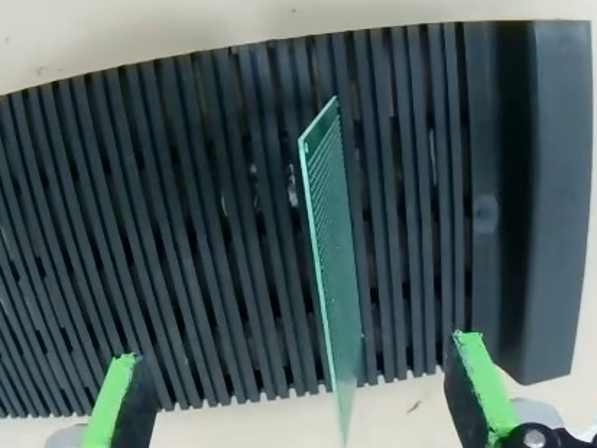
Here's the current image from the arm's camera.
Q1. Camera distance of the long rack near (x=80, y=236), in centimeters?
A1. Looks like 22.8 cm.

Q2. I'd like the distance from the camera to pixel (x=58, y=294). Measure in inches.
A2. 9.4 in from the camera.

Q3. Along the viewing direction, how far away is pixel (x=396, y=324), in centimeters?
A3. Estimated at 25.0 cm.

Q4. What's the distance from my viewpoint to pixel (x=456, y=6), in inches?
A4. Approximately 8.6 in.

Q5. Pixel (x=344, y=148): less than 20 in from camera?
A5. Yes.

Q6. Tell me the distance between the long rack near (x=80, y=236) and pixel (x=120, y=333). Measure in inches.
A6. Around 2.1 in.

